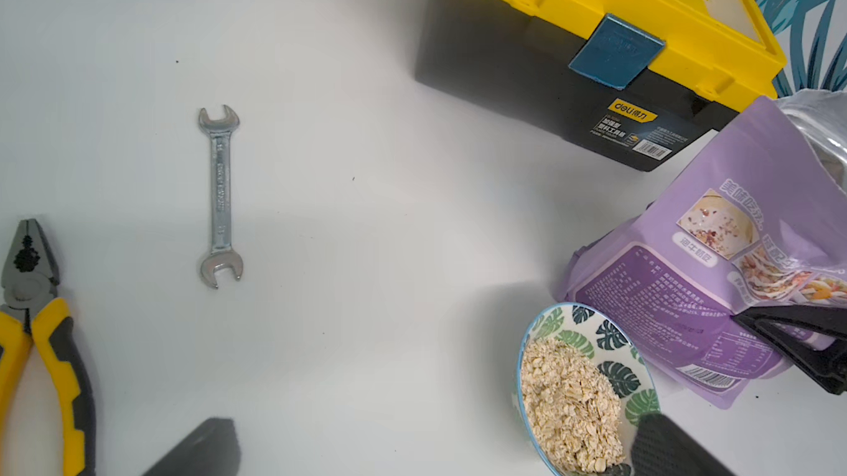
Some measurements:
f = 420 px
Determine how far the end effector tips are from the steel wrench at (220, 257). Measure in millimetres. Number only.
253

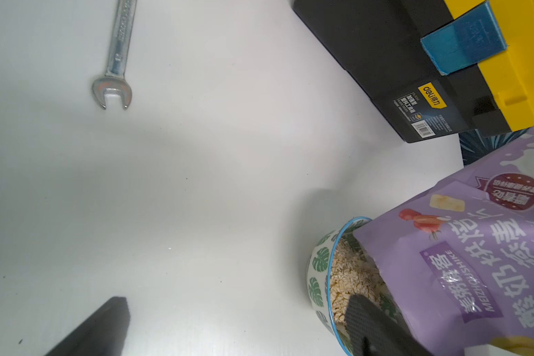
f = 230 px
Determine how far the end effector tips are from the lilac pouch. Measure in millimetres. Number only.
206

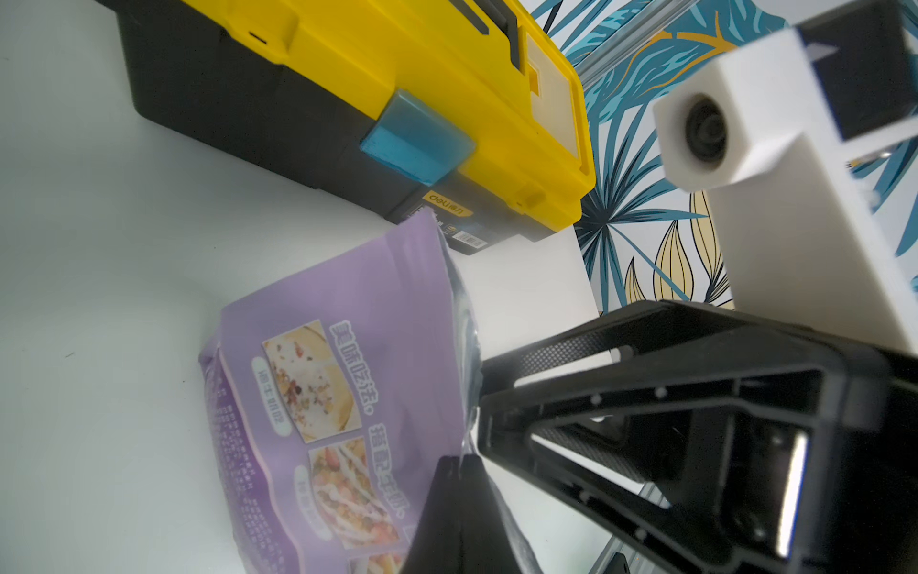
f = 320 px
Determine how far the end effector tips are from the lilac pouch. Measure in millimetres. Number only.
54

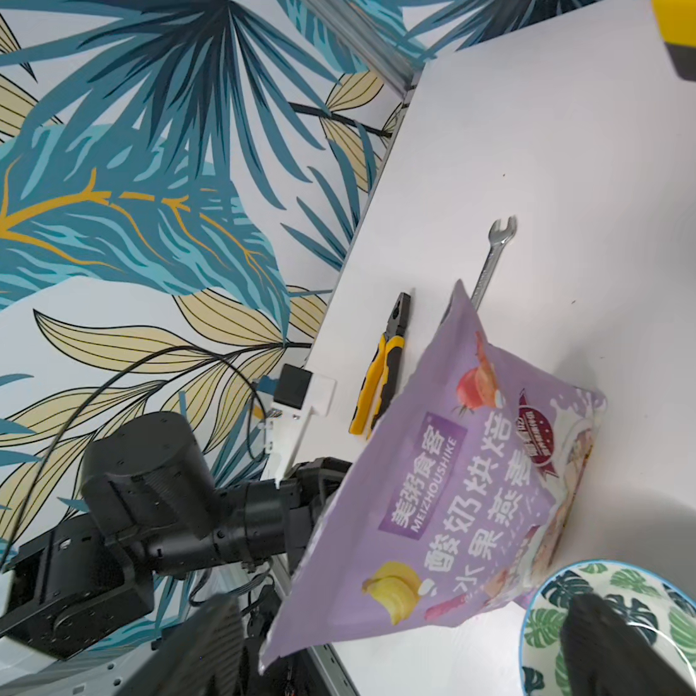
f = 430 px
Determine how far the end effector tips are from the lilac pouch. Measure in millimetres. Number only.
117

